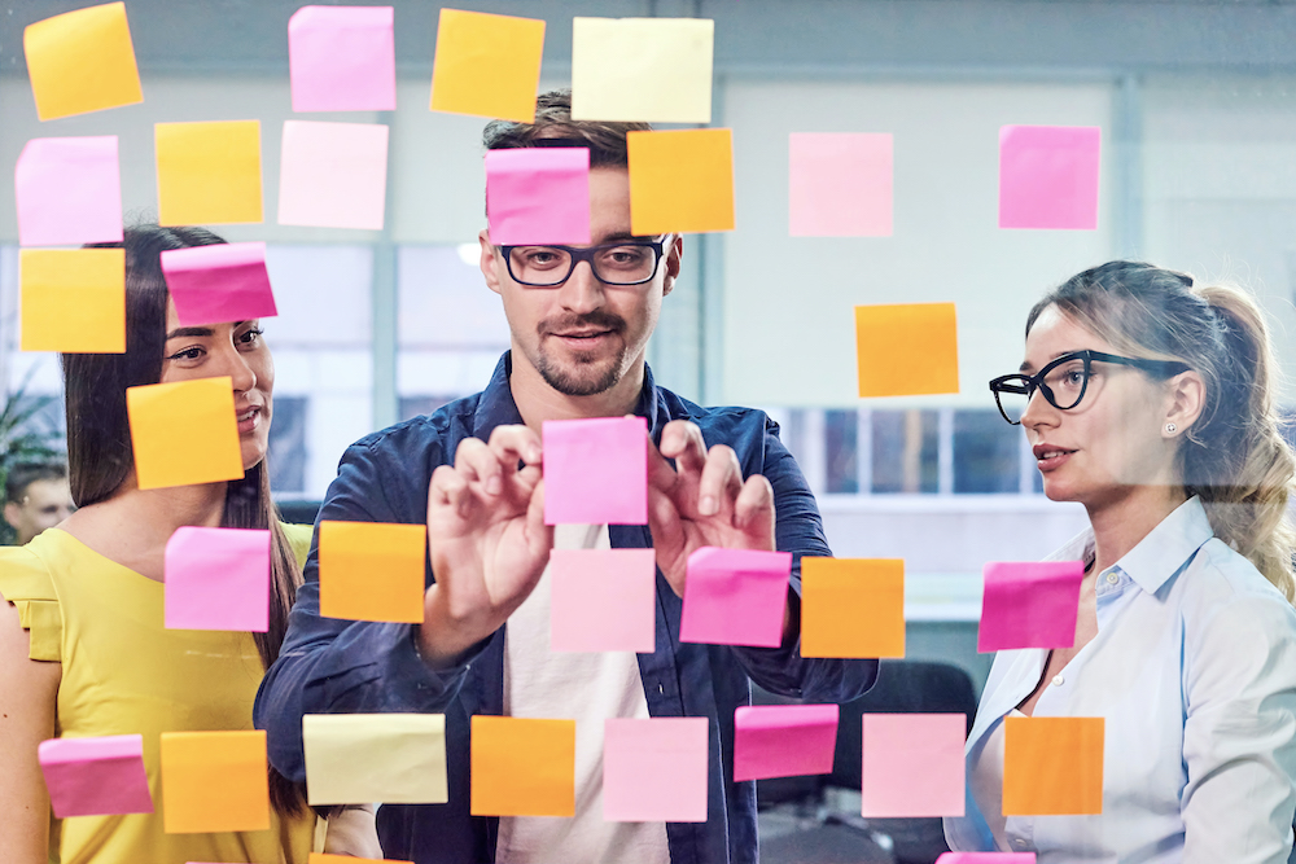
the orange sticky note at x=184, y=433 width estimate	7.9 cm
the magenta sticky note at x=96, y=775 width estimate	7.9 cm
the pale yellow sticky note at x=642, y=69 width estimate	10.0 cm
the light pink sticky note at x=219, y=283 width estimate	7.6 cm
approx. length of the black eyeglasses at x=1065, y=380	14.6 cm
